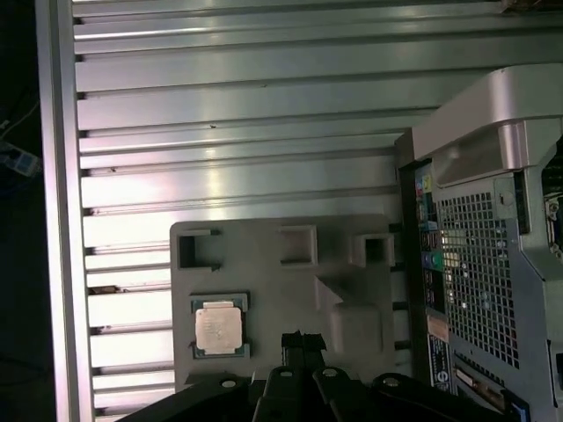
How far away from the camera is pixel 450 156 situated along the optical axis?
0.279 meters

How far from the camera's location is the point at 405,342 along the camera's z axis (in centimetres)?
35.0

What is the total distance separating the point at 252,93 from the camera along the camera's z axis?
357 millimetres

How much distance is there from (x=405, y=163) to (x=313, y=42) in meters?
0.159

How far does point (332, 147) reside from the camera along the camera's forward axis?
1.169 ft

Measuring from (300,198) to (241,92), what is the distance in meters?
0.124

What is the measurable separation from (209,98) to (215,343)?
0.792 ft

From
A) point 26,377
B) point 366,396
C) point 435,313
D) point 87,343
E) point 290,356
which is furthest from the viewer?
point 26,377

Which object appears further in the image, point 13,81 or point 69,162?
point 13,81

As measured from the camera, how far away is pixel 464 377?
0.300 metres

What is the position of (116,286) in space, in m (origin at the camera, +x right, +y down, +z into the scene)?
(-0.166, 0.071, 0.348)

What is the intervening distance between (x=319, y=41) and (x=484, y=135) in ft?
0.703

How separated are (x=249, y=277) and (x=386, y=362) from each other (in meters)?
0.161

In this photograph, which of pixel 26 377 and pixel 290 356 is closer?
pixel 290 356

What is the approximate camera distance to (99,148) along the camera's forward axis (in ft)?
1.150

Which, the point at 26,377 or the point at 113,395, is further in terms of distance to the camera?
the point at 26,377

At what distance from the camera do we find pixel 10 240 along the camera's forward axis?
113.9cm

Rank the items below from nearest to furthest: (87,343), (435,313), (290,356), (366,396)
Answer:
1. (366,396)
2. (290,356)
3. (435,313)
4. (87,343)

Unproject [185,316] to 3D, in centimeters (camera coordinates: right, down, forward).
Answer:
(-9.4, 9.9, 33.8)

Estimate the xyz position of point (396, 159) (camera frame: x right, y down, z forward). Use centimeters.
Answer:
(11.5, -5.6, 34.7)

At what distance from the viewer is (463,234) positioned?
262mm

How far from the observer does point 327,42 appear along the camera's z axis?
0.361 m
